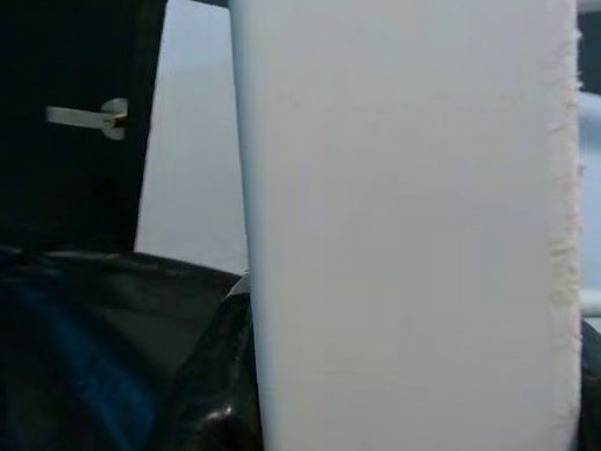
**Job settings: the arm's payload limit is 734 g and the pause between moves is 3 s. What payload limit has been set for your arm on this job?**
The payload limit is set to 734 g.

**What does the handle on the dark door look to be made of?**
It looks like it is made of silver-coloured metal.

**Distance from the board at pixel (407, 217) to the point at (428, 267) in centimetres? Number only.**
0.7

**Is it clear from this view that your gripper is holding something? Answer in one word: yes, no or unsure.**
Unsure

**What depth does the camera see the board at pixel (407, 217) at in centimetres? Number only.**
5.7

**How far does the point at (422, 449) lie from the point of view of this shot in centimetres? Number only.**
6.0

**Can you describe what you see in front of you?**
A large white slab with a rough, ragged right edge fills the middle of the view. Behind it on the left are a dark door with a silver lever handle and a pale wall or panel. Shiny black material, with a bluish patch on the left, runs along the bottom.

